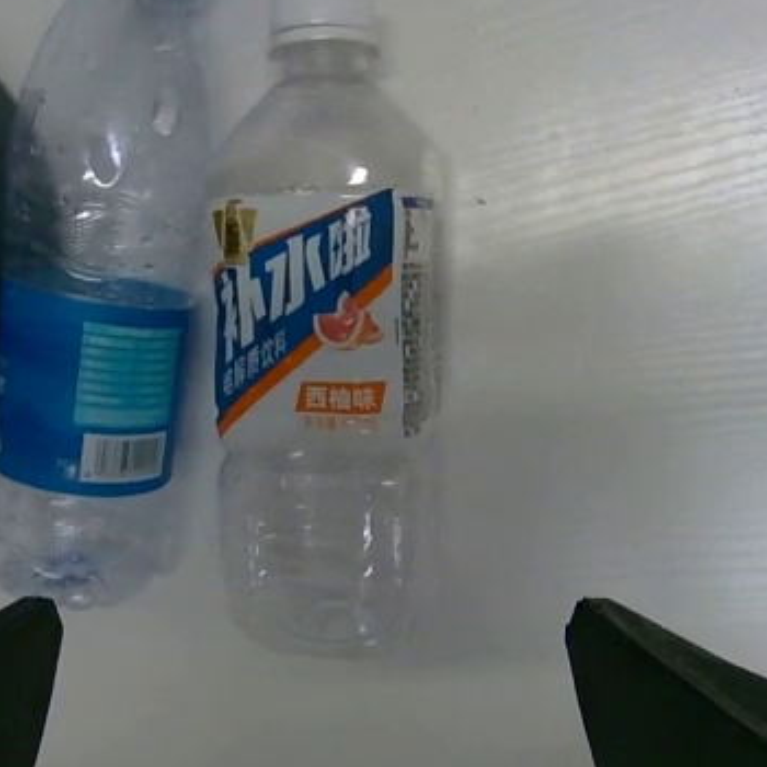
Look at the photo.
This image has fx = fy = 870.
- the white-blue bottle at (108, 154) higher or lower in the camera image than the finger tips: Higher.
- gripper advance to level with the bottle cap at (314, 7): 168 mm.
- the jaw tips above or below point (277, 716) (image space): Above.
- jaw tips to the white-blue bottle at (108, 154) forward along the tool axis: 161 mm.
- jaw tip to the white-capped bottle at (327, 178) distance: 130 mm.
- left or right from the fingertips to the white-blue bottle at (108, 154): Left.
